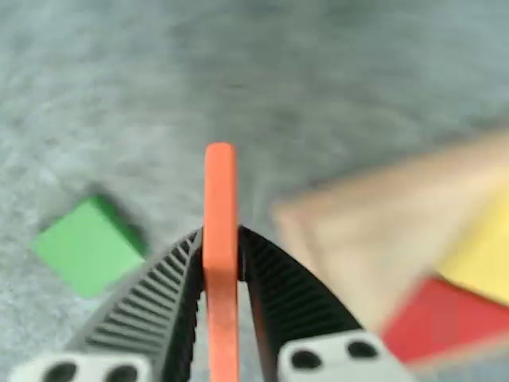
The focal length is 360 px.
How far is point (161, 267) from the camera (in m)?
0.104
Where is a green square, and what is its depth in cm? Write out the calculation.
Pixel: (89, 247)
Opposite edges: (64, 216), (115, 280)
Size in the image = √((115 - 64)² + (280 - 216)²) = 82 px
Actual size ≈ 3.5 cm
Distance from the camera = focal length × actual size / size in the image = 360 × 3.5 / 82 = 15.4 cm
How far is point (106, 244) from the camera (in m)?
0.152
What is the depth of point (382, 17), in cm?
12.8
